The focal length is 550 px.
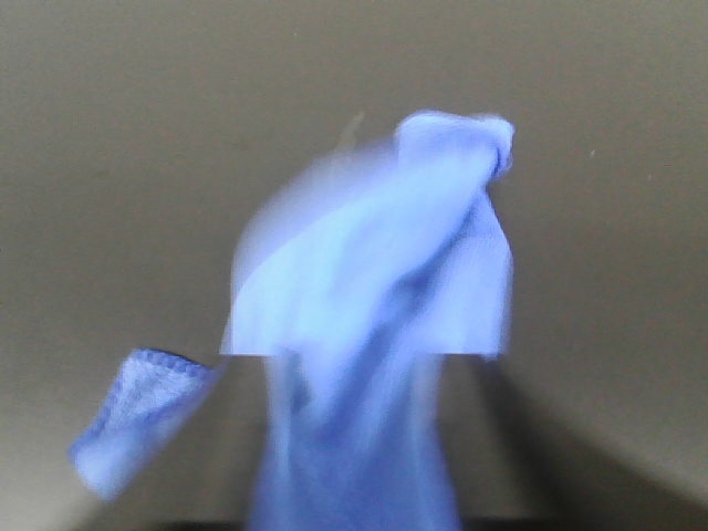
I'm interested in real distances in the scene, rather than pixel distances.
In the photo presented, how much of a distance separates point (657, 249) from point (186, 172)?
197 mm

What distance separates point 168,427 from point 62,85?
0.163 meters

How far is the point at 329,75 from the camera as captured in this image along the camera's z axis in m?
0.258

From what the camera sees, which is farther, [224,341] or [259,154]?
[259,154]

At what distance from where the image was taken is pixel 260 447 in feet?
0.272

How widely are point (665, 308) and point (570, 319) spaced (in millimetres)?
37

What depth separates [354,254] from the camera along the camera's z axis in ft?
0.626

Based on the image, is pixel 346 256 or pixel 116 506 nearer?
pixel 116 506

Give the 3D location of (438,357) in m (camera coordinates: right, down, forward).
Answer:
(0.016, 0.021, 0.105)

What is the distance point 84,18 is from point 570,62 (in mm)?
236

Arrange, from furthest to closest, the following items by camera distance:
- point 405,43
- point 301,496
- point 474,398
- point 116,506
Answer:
point 405,43 > point 301,496 > point 474,398 > point 116,506

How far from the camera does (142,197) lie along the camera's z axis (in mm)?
231

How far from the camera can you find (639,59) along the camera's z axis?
0.856 feet

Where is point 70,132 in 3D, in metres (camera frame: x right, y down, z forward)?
(-0.125, -0.051, 0.245)

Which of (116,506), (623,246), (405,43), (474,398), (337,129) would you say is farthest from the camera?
(405,43)

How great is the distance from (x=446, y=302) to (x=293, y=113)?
4.32 inches

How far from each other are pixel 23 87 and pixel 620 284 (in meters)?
0.273

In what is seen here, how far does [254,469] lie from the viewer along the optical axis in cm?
7.9

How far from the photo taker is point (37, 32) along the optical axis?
0.881ft

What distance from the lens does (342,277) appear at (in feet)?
0.600

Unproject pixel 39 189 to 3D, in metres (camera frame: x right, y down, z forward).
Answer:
(-0.132, -0.024, 0.233)

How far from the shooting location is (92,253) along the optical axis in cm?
22.1

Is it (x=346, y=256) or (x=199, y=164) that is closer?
(x=346, y=256)
